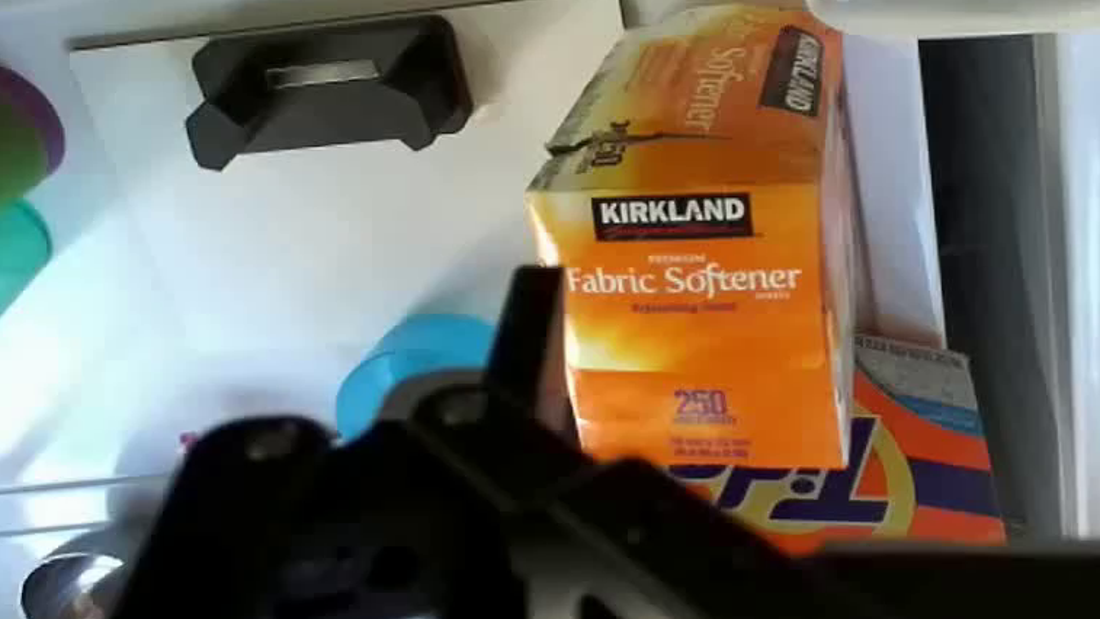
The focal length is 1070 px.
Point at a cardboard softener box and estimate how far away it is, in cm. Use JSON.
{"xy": [698, 249], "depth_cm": 37.4}
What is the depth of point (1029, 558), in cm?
9.6
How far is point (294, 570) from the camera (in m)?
0.092
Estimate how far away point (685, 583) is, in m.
0.083
